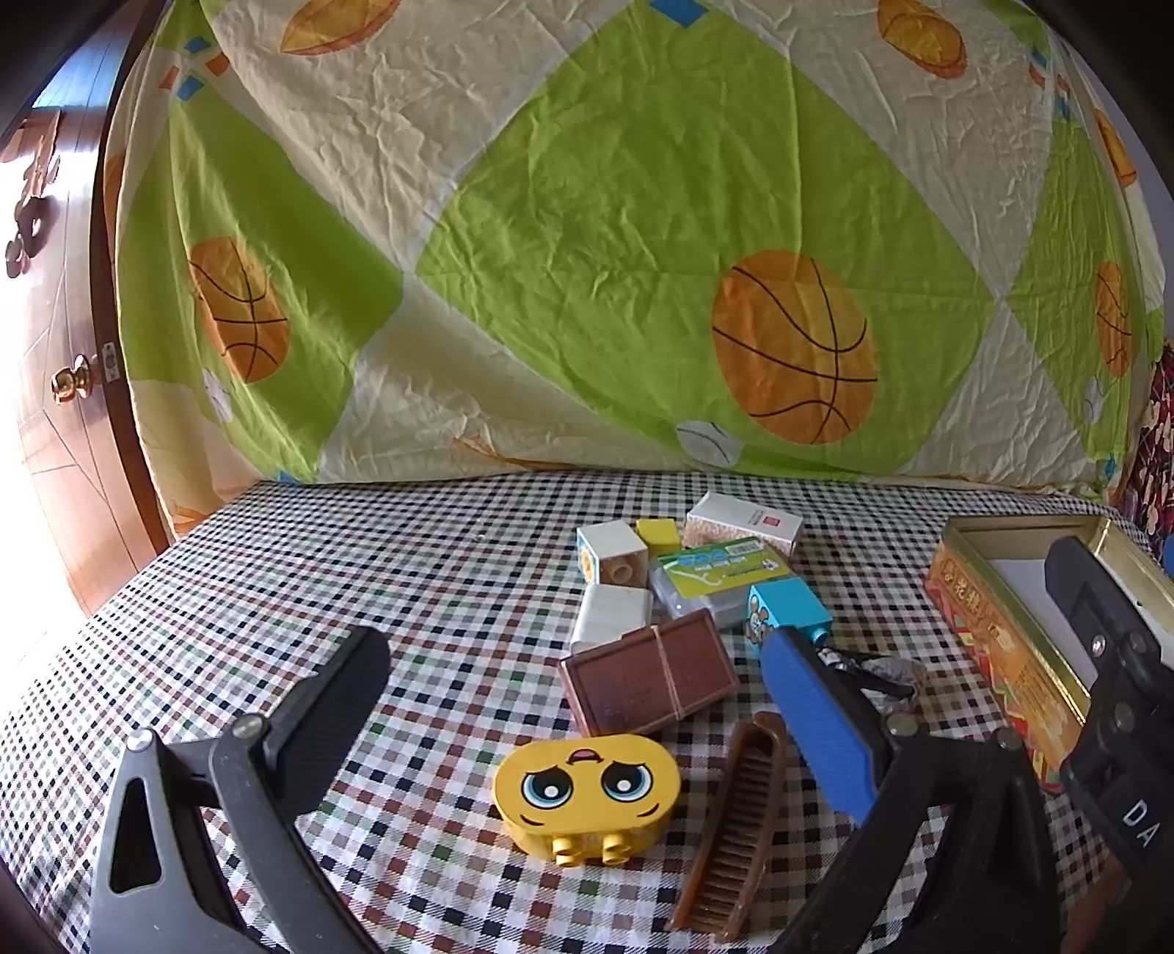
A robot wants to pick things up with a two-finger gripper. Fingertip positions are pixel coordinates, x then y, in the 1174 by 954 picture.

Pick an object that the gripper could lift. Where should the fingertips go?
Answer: [[580, 729], [599, 917]]

